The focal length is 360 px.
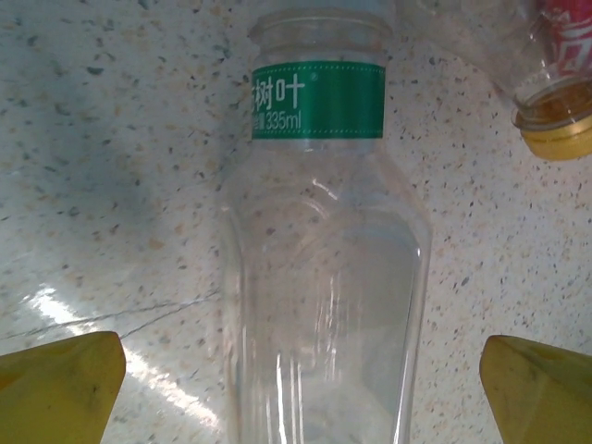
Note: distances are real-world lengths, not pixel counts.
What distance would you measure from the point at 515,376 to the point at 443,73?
12.1 cm

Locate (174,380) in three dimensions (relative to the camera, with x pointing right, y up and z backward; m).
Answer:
(-0.049, -0.064, -0.144)

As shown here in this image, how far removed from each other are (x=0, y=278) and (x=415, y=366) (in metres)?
0.183

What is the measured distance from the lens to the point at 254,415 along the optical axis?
6.17 inches

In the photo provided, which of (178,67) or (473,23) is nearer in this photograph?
(178,67)

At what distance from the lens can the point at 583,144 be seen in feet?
0.417

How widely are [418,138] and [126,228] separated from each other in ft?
0.400

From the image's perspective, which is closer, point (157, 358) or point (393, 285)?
point (157, 358)

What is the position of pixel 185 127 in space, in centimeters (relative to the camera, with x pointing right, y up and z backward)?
(-3.8, 3.2, -12.3)

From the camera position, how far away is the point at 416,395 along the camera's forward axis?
0.195 meters

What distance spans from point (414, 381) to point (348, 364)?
5.3cm

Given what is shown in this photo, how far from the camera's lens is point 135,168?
12.1 cm

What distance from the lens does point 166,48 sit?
11.5 cm

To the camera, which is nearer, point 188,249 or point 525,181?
point 188,249

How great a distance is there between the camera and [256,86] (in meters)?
0.099

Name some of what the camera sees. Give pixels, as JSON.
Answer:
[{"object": "green band", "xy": [319, 100]}]

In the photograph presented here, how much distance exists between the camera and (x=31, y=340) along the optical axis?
12.3 centimetres

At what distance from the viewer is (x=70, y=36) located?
0.347 ft
